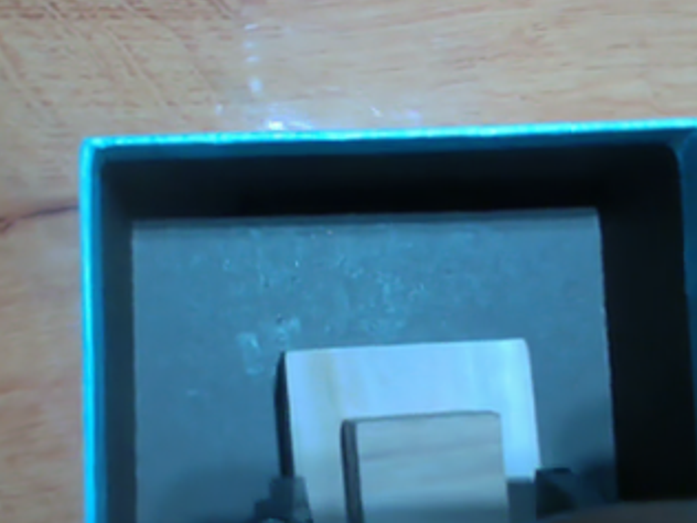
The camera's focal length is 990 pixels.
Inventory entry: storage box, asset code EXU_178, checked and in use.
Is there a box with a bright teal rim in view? Yes, there is.
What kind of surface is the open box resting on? It is resting on a light brown surface with a wood grain.
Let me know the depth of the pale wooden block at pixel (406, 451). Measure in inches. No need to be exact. Approximately 9 in.
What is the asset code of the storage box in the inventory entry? EXU_178
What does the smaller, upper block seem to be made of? It seems to be made of wood.
